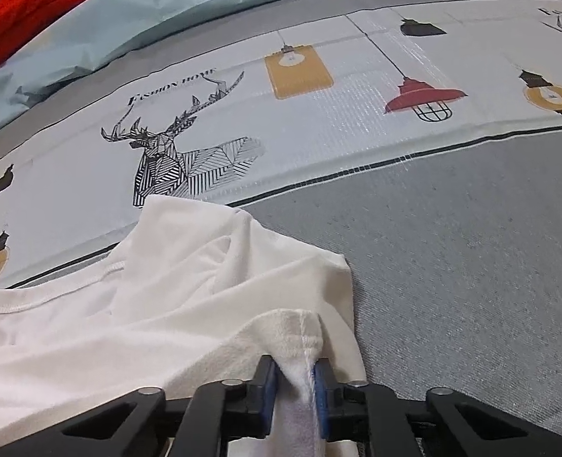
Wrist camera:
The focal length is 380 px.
Tell me how much more distant the spot at pixel (222, 155) is than the spot at pixel (338, 336). No need to be exact.
0.17 metres
Tell me how much more distant the spot at pixel (310, 128) is than the spot at pixel (208, 310). No need to be exact.
0.14 metres
Tell me how much more distant the spot at pixel (28, 193) is than the spot at pixel (190, 409). No need to be exact.
0.33 metres
What's the distance from my viewpoint to the spot at pixel (487, 103)? No need to be exact.
0.29 metres
What's the straight distance from the spot at pixel (28, 193) over to the spot at pixel (190, 409)? No need to be exact.
0.45 metres
